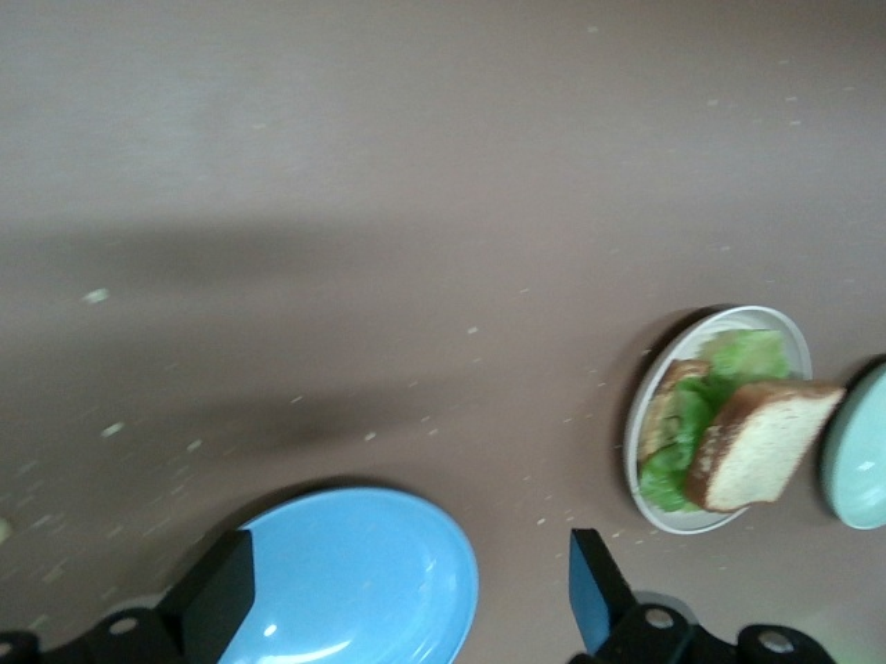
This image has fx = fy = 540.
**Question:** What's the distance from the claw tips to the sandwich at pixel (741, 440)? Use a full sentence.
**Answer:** Measured at the fingertips, my distance to the sandwich at pixel (741, 440) is 284 mm.

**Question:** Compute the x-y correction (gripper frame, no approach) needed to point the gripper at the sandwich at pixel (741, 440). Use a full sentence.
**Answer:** The alignment correction needed for the sandwich at pixel (741, 440) in the gripper's frame is 208 mm right and 24 mm down.

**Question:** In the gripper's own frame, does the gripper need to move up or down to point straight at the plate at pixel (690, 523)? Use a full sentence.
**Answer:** In the gripper frame, pointing straight at the plate at pixel (690, 523) requires the gripper to move down.

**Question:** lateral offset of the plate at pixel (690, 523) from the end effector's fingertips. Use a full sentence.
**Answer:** Seen from the wrist camera, the plate at pixel (690, 523) is offset from the fingertips by 217 mm right.

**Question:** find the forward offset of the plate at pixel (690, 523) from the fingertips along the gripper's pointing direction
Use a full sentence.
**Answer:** The forward offset of the plate at pixel (690, 523) from the gripper's fingertips along the gripper's pointing direction is 282 mm.

